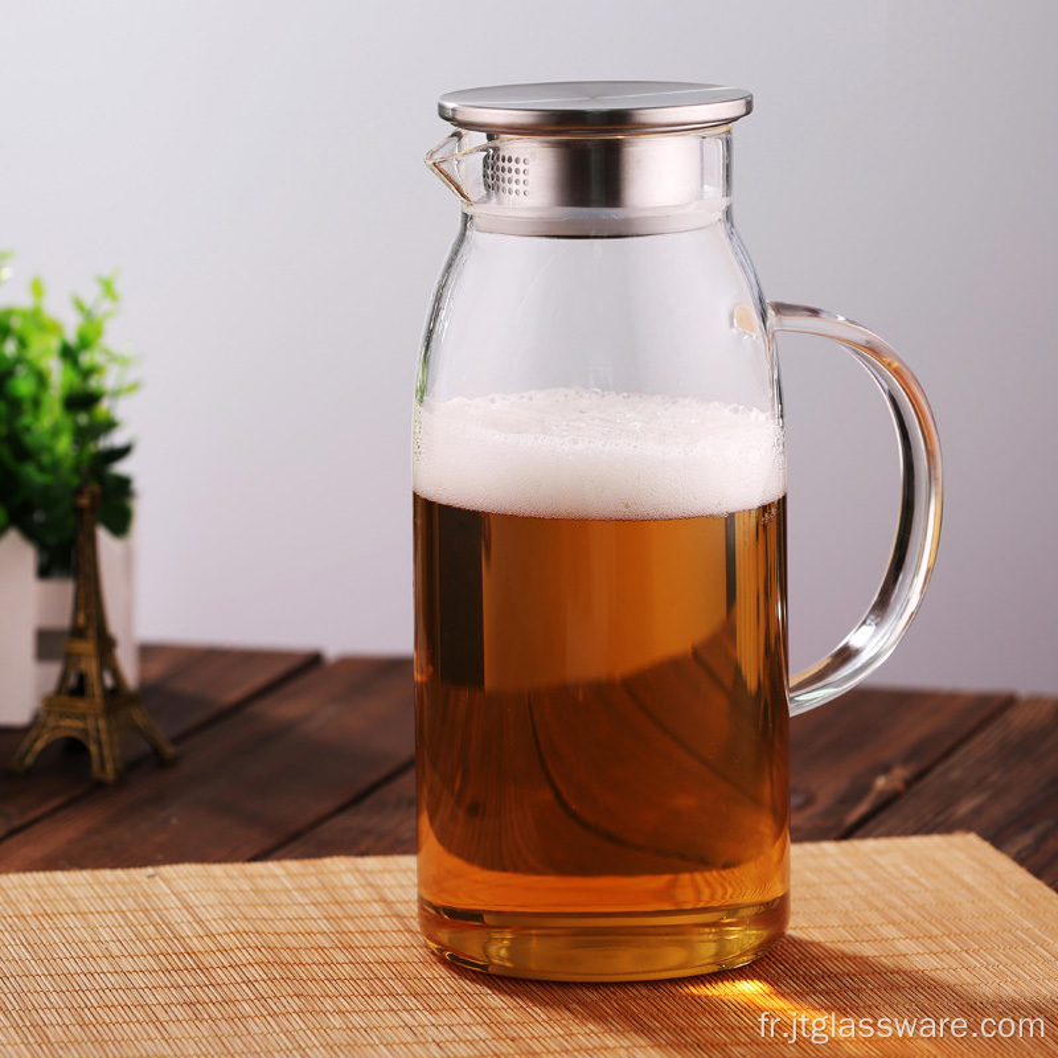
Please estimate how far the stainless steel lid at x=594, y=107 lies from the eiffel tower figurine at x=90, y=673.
38.6 centimetres.
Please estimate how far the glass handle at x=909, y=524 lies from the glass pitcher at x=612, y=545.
10.7 centimetres.
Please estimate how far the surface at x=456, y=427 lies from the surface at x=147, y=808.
26.9 centimetres.
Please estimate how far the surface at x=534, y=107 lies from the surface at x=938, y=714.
42.6 centimetres.
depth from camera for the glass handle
77.2 centimetres.
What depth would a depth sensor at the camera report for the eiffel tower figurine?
98.5 centimetres.
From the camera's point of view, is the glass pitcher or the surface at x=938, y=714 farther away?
The surface at x=938, y=714.
